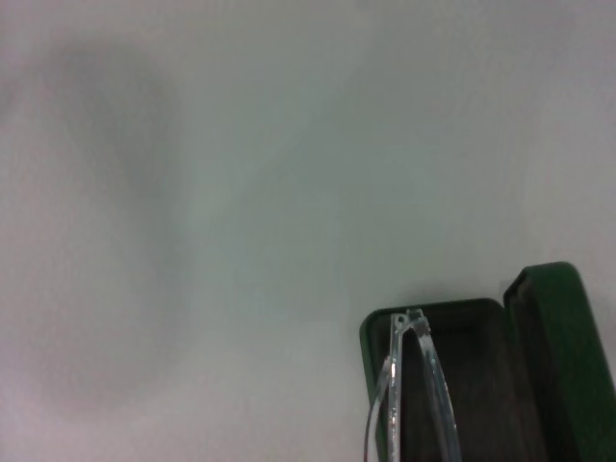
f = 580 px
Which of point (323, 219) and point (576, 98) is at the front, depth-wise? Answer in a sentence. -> Depth-wise, of point (323, 219) and point (576, 98), the nearer is point (323, 219).
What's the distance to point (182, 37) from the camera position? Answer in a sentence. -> The depth of point (182, 37) is 11.8 inches.
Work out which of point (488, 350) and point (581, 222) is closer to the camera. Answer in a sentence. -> Between point (488, 350) and point (581, 222), the one that comes first in depth is point (488, 350).
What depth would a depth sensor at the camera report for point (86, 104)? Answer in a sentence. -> The estimated depth of point (86, 104) from the camera is 11.0 inches.
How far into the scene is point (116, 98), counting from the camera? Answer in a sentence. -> Along the camera's viewing axis, point (116, 98) is 11.1 inches out.
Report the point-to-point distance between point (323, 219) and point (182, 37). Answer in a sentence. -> From point (323, 219) to point (182, 37) it is 4.8 inches.
